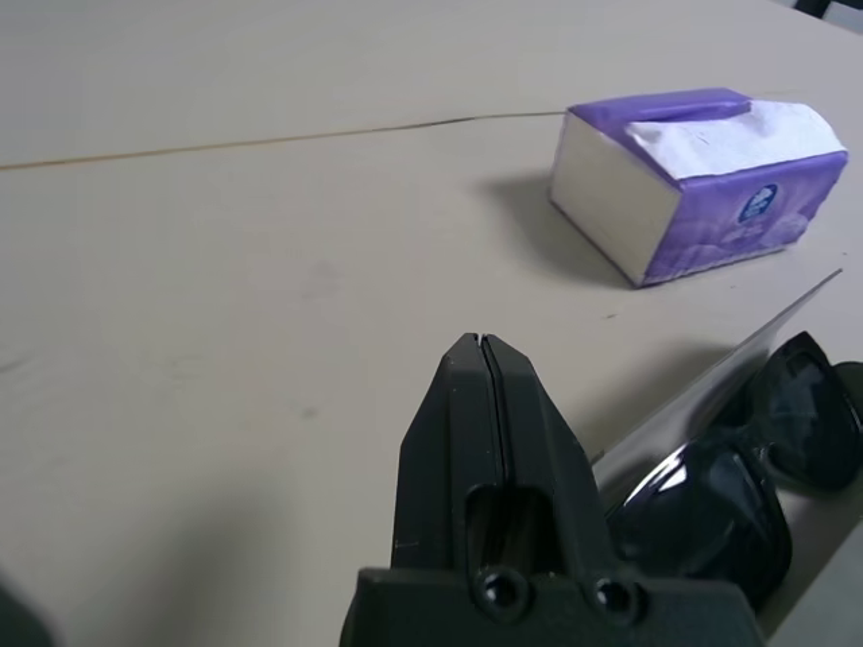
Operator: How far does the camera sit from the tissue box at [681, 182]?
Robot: Measured from the camera, the tissue box at [681, 182] is 9.6 in away.
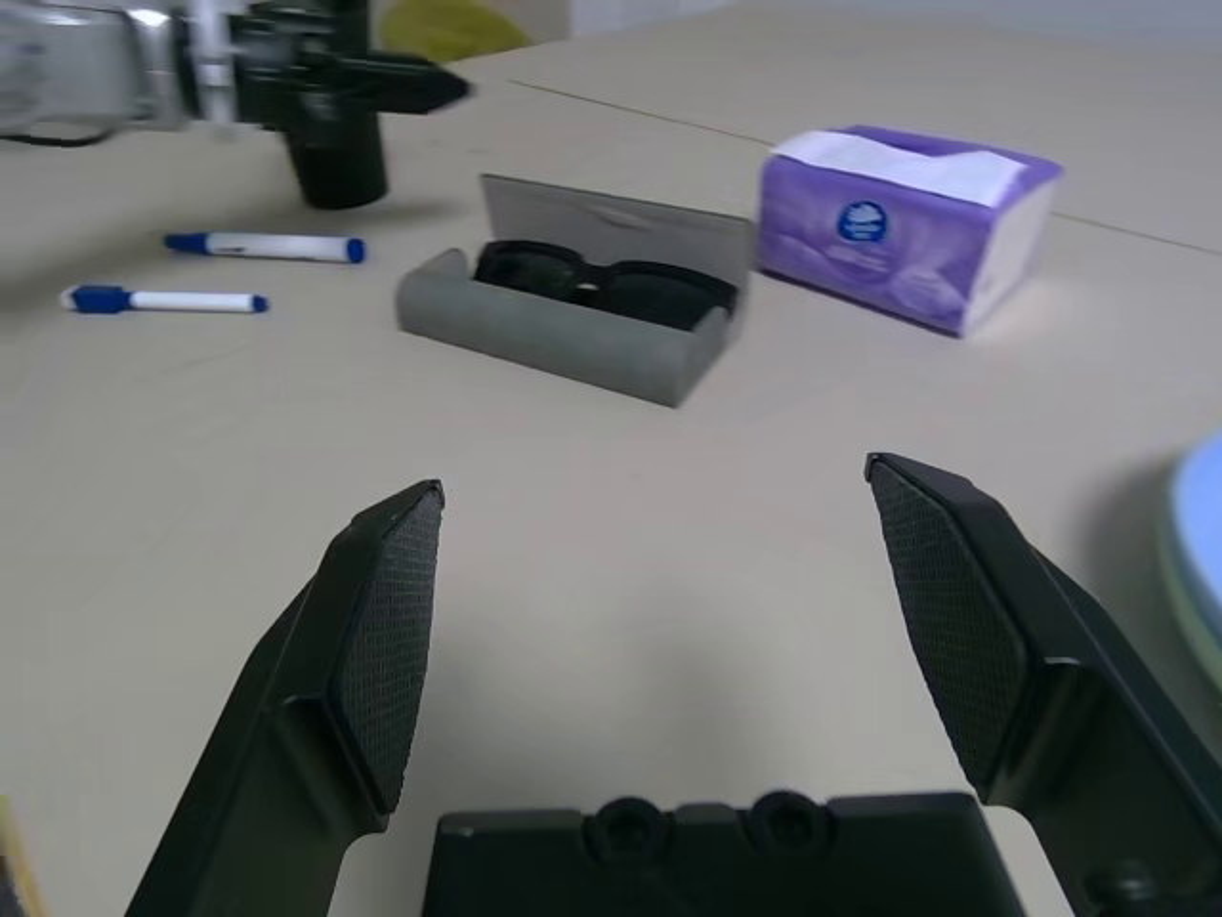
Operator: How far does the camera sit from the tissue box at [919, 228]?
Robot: Measured from the camera, the tissue box at [919, 228] is 14.1 in away.
